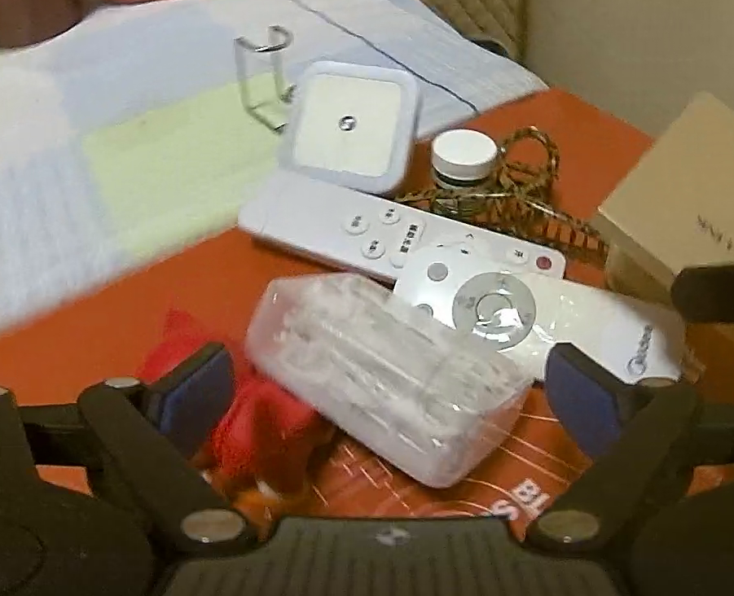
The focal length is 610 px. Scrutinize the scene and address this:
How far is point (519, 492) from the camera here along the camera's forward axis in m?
0.198

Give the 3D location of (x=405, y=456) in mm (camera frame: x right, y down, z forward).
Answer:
(11, 47, 176)

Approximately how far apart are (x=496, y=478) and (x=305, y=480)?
0.065 metres

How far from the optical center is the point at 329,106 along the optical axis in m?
0.290

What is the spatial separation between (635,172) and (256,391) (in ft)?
0.477

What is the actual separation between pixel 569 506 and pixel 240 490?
0.151m

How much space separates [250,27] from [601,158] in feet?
0.967

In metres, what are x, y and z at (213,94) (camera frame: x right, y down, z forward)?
(-0.103, -0.132, 0.379)

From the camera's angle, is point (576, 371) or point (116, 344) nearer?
point (576, 371)

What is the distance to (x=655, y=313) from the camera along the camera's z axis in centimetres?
21.6

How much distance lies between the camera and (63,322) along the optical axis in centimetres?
25.0

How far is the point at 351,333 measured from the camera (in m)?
0.201

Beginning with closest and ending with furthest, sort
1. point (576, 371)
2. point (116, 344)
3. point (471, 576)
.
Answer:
point (471, 576)
point (576, 371)
point (116, 344)

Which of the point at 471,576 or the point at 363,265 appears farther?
the point at 363,265

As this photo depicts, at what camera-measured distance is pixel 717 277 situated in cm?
15.4

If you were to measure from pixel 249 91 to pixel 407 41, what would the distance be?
133 millimetres

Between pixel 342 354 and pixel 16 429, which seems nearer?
pixel 16 429

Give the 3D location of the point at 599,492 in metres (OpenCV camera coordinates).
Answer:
(0.028, 0.025, 0.069)

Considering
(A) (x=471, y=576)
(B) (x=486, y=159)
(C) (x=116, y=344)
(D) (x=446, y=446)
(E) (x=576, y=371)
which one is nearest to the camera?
(A) (x=471, y=576)

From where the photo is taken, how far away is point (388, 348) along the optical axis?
0.197 m

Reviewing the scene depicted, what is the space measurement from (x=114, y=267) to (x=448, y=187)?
0.540 feet

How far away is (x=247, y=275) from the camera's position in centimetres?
27.1

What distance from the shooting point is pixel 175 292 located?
0.865 ft
